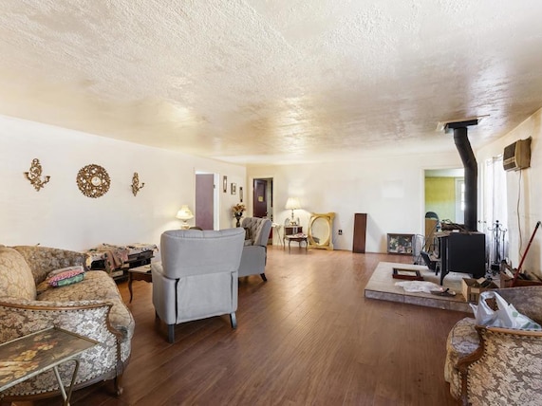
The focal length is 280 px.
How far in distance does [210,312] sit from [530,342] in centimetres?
236

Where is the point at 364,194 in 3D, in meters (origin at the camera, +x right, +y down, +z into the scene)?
(2.36, -0.21, 7.26)

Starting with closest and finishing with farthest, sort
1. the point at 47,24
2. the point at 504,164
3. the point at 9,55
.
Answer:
the point at 47,24 < the point at 9,55 < the point at 504,164

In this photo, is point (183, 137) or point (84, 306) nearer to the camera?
point (84, 306)

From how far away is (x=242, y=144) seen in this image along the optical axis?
17.0 ft

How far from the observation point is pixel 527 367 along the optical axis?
51.4 inches

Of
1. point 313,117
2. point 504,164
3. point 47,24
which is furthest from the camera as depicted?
point 504,164

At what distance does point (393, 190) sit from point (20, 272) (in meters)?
6.91

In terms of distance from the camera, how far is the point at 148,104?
302 cm

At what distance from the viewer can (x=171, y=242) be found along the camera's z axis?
2.47 m

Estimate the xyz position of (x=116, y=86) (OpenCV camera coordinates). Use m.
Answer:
(-1.40, -1.05, 2.54)

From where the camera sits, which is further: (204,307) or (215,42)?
(204,307)

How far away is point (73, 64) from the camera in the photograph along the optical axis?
210cm

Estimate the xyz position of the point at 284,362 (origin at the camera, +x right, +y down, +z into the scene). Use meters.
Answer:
(0.10, 1.26, 2.23)

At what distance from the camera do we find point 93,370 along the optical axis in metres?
1.76

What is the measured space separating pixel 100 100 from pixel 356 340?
3451 mm

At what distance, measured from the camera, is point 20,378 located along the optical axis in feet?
3.77

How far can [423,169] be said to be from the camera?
6.62m

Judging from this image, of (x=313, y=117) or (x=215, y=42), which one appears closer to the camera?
(x=215, y=42)

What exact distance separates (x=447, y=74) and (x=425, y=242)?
4849mm

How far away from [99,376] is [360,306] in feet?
9.07

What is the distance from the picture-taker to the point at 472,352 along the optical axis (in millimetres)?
1666

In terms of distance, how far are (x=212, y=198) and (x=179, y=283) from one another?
494cm
